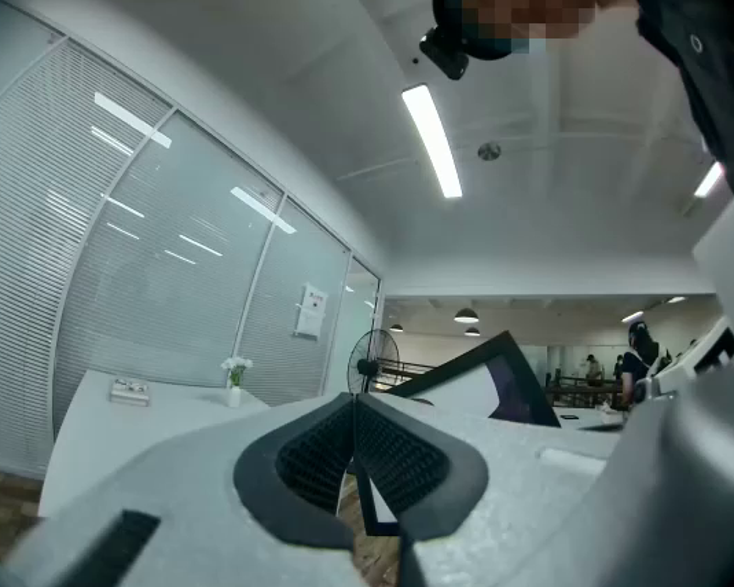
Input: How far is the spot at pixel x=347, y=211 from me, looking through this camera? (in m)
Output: 2.51 m
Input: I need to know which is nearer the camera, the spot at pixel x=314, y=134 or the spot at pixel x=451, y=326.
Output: the spot at pixel x=314, y=134
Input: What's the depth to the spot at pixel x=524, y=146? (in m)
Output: 1.87 m
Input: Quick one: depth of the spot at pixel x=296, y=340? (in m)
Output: 1.82 m
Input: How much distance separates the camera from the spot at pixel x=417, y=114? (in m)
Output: 1.30 m
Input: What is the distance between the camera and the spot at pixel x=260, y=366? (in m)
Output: 1.47 m
